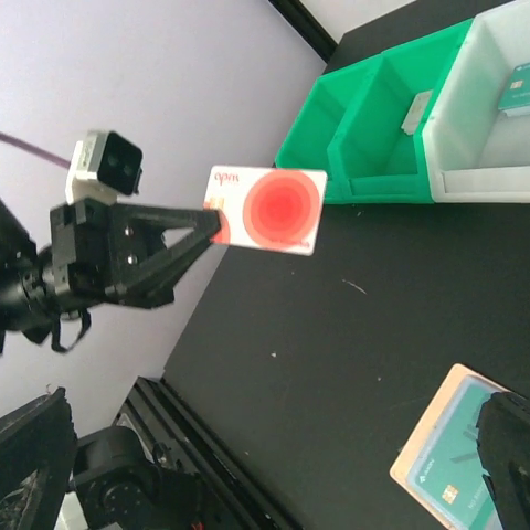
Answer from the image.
Q: If this photo were mirrored left-to-right, would the thin card at <269, 209> then appear to the left of the teal credit card at <446, 474>?
A: no
Q: If the image were wrongly displayed as its mirror image, which way would one look from the thin card at <269, 209> to find the teal credit card at <446, 474>, left or right?
A: left
Q: Picture a shutter sliding down over the image from the top. Which gets covered first: the thin card at <269, 209> or the teal credit card at <446, 474>?
A: the thin card
Q: If each half of the frame held a separate inventory, which half's inventory, right or left, would be missing the green bin at <346, 133>?
A: left
